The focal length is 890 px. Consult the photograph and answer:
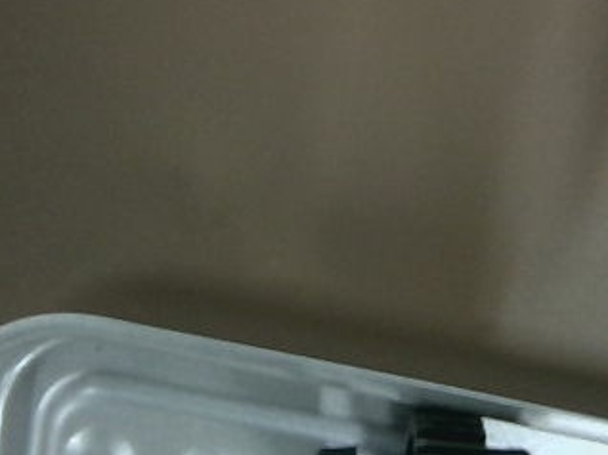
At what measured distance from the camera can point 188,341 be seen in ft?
0.503

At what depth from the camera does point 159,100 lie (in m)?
0.155

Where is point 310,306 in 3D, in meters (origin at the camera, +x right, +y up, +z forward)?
(0.001, -0.014, 0.163)

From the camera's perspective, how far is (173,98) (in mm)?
155

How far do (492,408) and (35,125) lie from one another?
94 millimetres

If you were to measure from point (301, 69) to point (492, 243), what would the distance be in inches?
1.80

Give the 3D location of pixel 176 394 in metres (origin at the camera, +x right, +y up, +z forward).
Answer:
(-0.023, -0.031, 0.167)

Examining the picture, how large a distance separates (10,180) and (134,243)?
0.080 feet

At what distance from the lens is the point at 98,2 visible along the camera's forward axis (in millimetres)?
152

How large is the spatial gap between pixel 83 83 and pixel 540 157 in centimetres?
8.0

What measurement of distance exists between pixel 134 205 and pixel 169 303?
1.9cm

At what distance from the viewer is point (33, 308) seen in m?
0.167

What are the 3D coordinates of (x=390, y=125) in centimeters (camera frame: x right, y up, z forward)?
(1.5, 1.8, 15.3)

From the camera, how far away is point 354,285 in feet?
0.529

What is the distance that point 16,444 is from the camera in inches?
6.71

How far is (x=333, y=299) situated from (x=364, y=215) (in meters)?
0.017

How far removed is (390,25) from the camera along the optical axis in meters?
0.149

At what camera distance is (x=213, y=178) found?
158 mm
